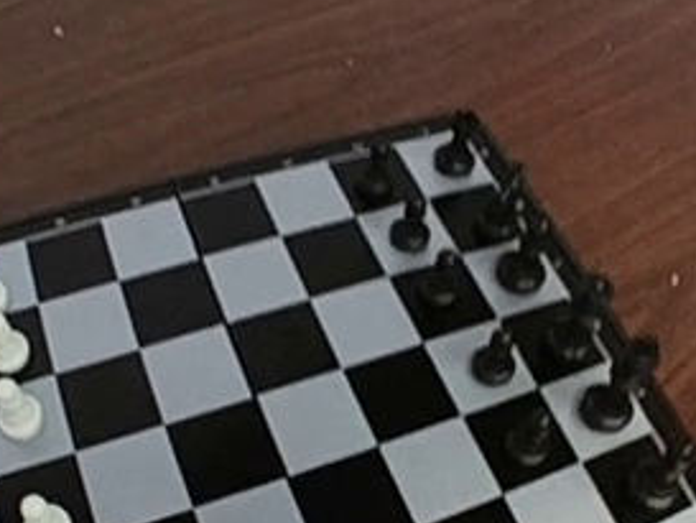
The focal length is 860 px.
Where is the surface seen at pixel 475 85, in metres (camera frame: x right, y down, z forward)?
(0.063, -0.089, 0.423)

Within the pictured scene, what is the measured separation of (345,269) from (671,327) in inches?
5.49

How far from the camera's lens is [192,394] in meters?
0.287

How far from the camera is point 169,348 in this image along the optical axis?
296 mm

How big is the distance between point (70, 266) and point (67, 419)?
65 mm

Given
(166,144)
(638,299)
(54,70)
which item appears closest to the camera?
(638,299)

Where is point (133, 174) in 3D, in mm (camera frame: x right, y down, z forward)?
(-94, -38, 368)

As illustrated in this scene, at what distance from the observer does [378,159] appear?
345 millimetres

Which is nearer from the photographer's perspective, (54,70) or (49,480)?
(49,480)

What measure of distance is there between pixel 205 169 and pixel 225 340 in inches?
3.91

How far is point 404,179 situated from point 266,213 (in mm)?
60

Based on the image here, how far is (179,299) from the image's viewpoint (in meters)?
0.310

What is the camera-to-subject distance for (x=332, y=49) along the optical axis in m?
0.431

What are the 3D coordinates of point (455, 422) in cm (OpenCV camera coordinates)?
(3.6, 5.5, 28.8)

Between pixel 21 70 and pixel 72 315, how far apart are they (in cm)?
16.8

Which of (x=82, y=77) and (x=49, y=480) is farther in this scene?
(x=82, y=77)

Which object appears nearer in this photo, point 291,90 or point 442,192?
point 442,192

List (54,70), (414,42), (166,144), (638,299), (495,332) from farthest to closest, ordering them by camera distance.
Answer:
(414,42) → (54,70) → (166,144) → (638,299) → (495,332)

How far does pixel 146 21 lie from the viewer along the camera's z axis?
43.4 centimetres

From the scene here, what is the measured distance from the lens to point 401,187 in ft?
1.157

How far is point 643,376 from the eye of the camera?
0.304 metres

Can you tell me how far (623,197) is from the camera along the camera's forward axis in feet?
1.262

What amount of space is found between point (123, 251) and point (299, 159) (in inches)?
3.31
